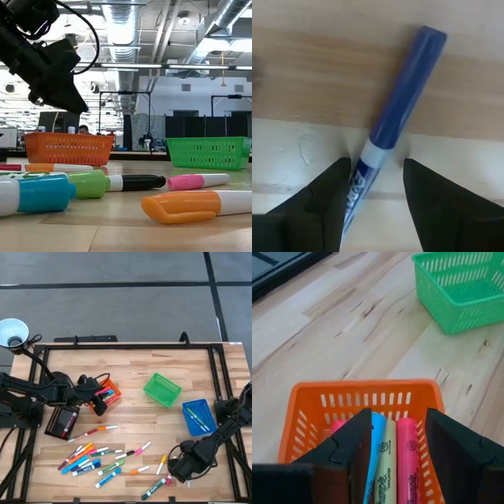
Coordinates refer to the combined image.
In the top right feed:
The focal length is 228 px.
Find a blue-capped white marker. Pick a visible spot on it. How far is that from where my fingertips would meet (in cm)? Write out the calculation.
Where the fingertips would meet: at (375, 165), depth ≈ 10.9 cm
Blue-capped white marker: at (391, 133), depth ≈ 8.9 cm
Forward = object depth - fingertip depth = 8.9 - 10.9 = -2.0 cm
Right of the fingertips ≈ 0.4 cm
Down from the fingertips ≈ -1.6 cm
Total distance = √(forward² + right² + down²) = √((-2.0)² + 0.4² + (-1.6)²) = 2.6 cm
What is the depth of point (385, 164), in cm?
10.8
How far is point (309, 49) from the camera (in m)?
0.08
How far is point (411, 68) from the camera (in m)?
0.08
